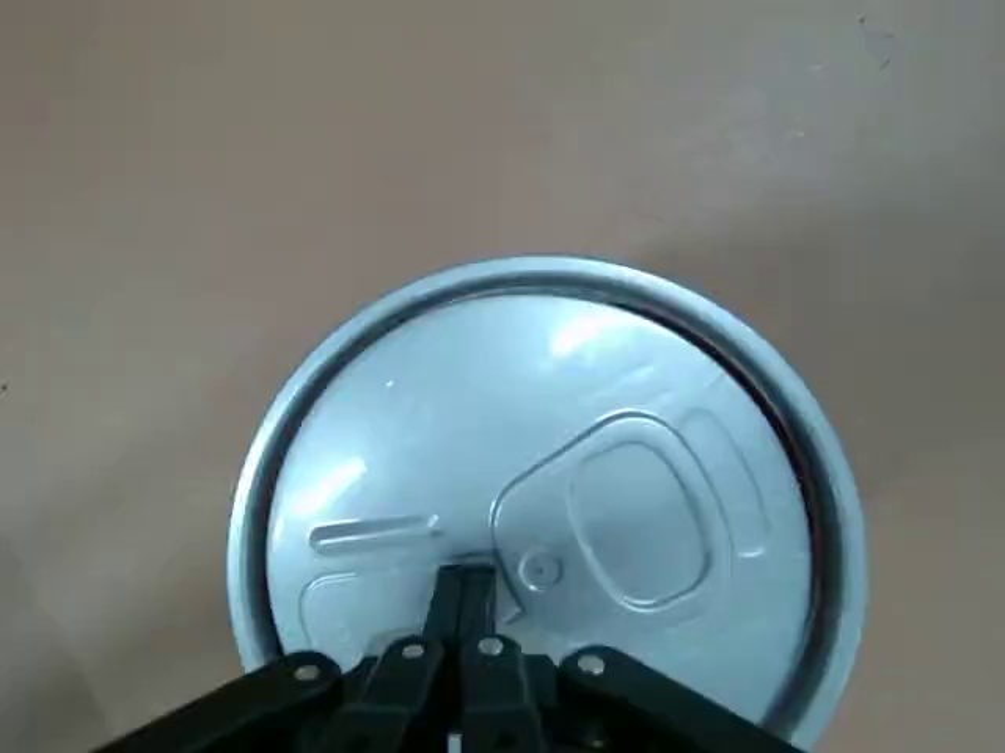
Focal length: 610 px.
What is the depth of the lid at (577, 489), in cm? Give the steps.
Physical span ≈ 14.0 cm
Edge pixels: (273, 451), (812, 520)
Apparent span = √((812 − 273)² + (520 − 451)²) = 543 px
Depth = focal length × physical span ÷ apparent span = 610 × 14.0 ÷ 543 = 15.7 cm
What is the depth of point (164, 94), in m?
0.365
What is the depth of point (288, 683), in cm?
9.8
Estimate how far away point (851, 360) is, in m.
0.344
